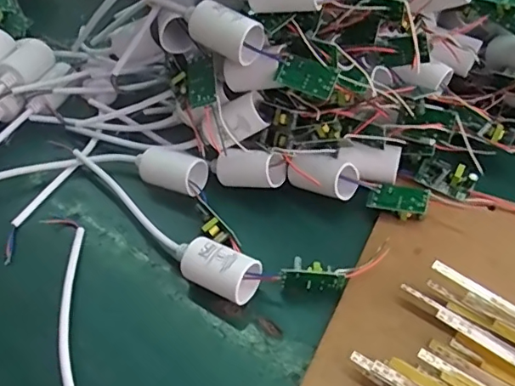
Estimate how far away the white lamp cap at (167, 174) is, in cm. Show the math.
Edges: (136, 159), (207, 181)
True size ≈ 5.5 cm
Size in the image = sqrt((207 - 136)^2 + (181 - 159)^2) = 74 px
Focal length ≈ 520 px
Depth = focal length * true size / size in the image = 520 * 5.5 / 74 = 38.6 cm
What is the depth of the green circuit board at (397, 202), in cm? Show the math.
Edges: (368, 192), (427, 207)
True size ≈ 4.1 cm
Size in the image = sqrt((427 - 368)^2 + (207 - 192)^2) = 61 px
Depth = focal length * true size / size in the image = 520 * 4.1 / 61 = 35.0 cm
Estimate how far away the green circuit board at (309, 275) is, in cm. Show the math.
Edges: (281, 270), (347, 280)
True size ≈ 4.1 cm
Size in the image = sqrt((347 - 281)^2 + (280 - 270)^2) = 67 px
Depth = focal length * true size / size in the image = 520 * 4.1 / 67 = 31.8 cm
